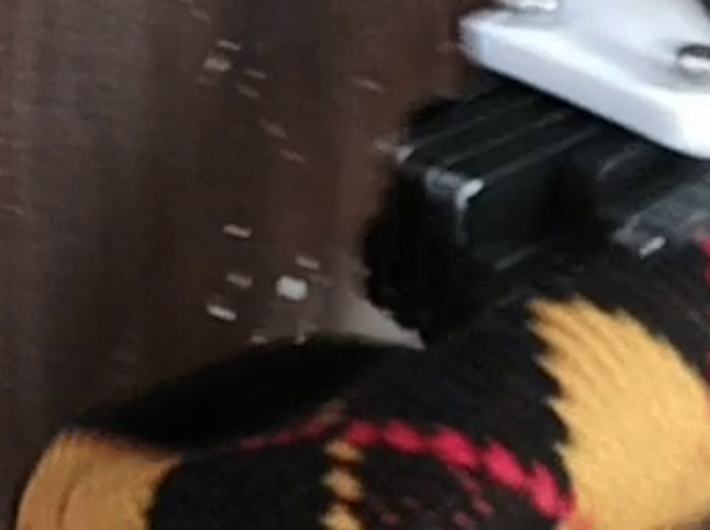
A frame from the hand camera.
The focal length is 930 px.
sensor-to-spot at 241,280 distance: 18.7 centimetres
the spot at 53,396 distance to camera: 17.6 centimetres
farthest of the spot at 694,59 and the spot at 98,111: the spot at 98,111
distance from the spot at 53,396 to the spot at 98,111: 5.9 centimetres
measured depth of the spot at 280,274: 18.9 centimetres
